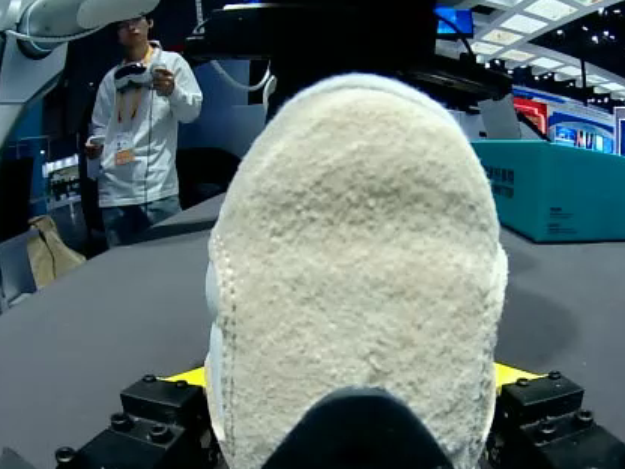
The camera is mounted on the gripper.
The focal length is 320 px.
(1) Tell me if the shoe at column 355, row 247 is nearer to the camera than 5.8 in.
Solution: Yep
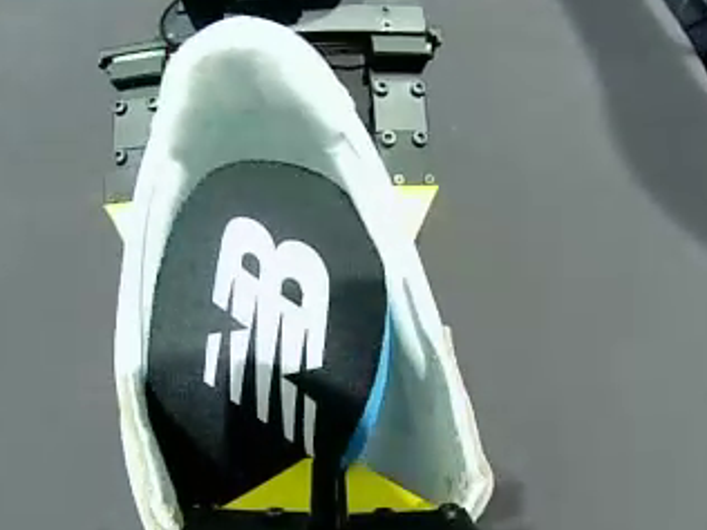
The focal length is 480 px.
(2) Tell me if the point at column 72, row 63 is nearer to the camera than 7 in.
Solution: Nope
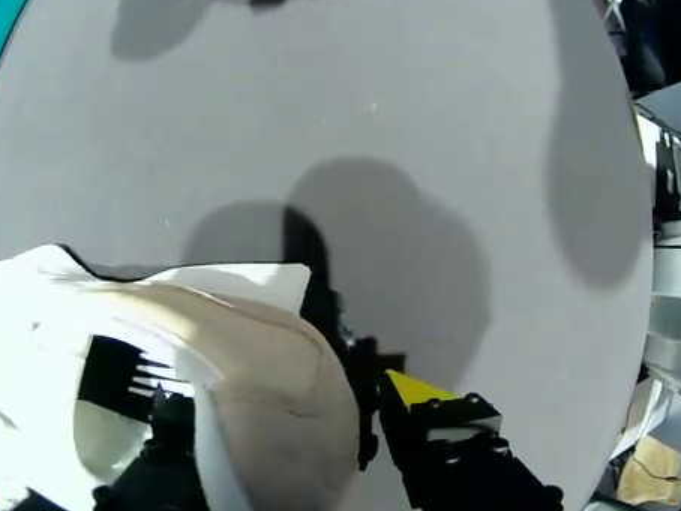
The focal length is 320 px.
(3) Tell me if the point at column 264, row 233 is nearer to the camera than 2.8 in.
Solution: Nope
